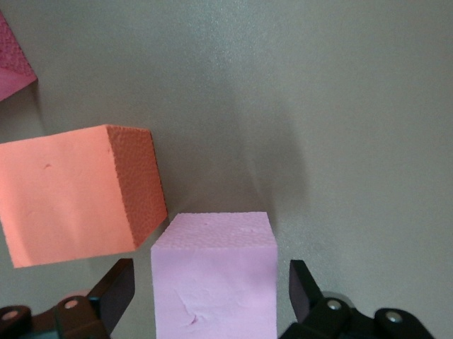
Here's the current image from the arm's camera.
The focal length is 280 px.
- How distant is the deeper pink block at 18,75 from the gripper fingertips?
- 16.9 centimetres
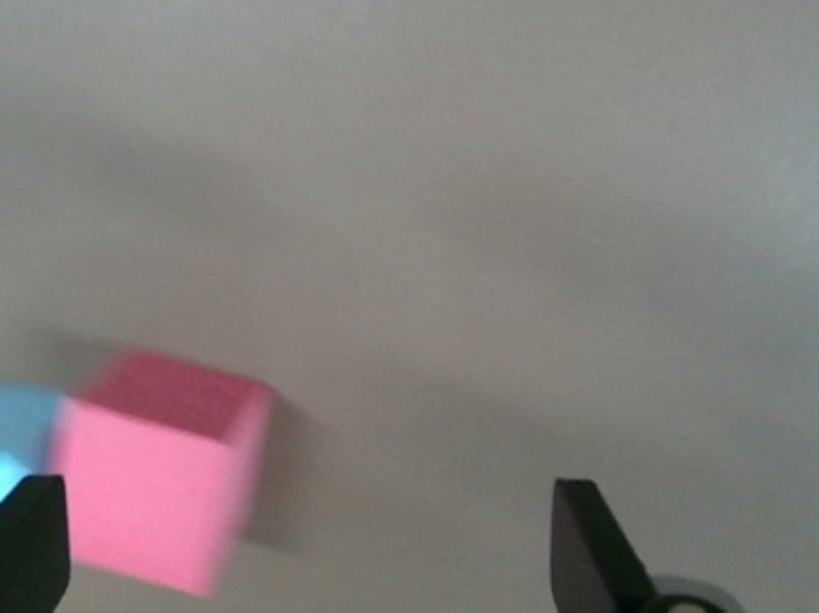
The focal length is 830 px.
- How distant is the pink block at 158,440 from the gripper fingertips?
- 13.6 centimetres
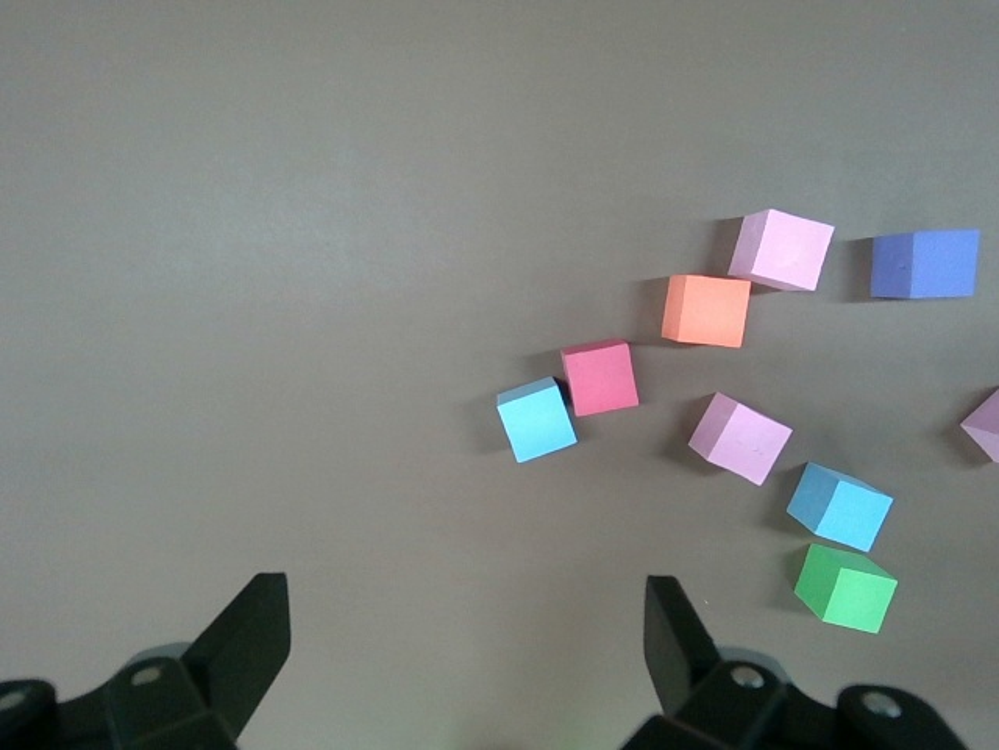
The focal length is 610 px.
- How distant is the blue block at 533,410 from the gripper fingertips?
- 40.8 centimetres
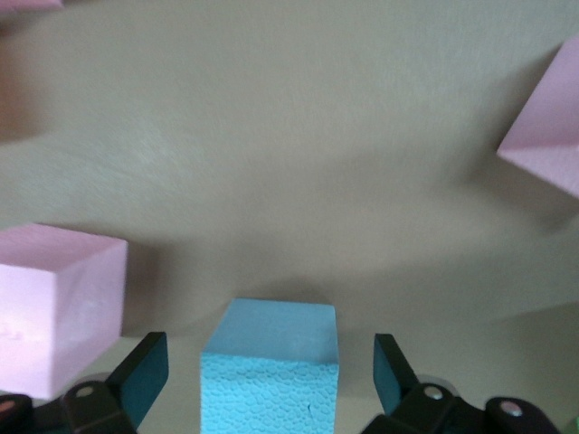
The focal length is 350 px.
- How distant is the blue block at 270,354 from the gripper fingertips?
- 1.5 centimetres
